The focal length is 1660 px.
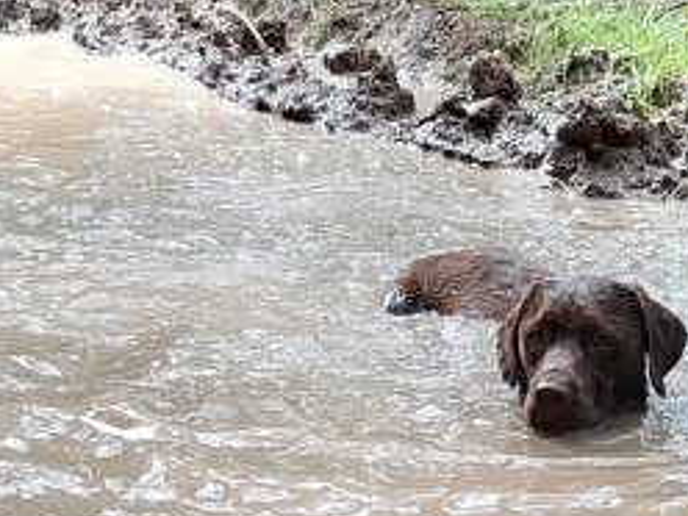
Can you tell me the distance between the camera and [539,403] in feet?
18.0

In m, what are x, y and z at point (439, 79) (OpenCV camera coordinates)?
(0.70, -1.30, 12.07)

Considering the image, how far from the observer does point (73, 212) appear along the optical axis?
8.48m

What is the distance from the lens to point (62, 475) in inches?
197

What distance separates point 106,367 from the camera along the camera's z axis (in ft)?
20.0

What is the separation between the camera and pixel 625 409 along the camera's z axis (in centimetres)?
588

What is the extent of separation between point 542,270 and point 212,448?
2.32 meters

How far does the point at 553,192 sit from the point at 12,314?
3542mm

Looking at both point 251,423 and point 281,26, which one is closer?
point 251,423

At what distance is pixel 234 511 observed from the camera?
4.74 m

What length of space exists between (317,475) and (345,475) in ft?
0.27

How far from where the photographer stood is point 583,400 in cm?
551

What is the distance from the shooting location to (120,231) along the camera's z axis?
817cm

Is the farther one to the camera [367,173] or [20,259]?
[367,173]

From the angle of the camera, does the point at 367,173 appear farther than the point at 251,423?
Yes

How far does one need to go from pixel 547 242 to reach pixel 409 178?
147cm

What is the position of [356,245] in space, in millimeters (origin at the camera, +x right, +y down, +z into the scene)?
(63, -61, 8105)

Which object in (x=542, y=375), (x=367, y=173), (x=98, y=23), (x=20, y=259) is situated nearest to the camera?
(x=542, y=375)

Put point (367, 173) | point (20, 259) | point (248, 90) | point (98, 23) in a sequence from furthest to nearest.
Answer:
point (98, 23) → point (248, 90) → point (367, 173) → point (20, 259)

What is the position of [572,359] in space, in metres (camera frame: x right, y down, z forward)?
(0.78, 0.35, 5.61)

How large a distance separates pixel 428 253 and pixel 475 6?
5569 millimetres

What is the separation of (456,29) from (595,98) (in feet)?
8.86

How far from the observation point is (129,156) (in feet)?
31.9
